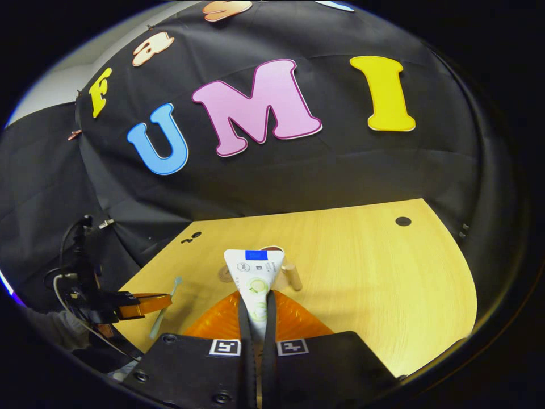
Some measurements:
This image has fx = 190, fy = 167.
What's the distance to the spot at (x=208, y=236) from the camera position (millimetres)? 748 millimetres
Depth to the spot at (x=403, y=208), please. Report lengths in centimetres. 54.2 centimetres
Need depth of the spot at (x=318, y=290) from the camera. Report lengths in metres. 0.364 metres
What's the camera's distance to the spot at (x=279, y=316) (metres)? 0.093 metres
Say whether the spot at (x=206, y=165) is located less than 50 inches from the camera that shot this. yes
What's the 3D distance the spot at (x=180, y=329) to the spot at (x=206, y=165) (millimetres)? 618 millimetres
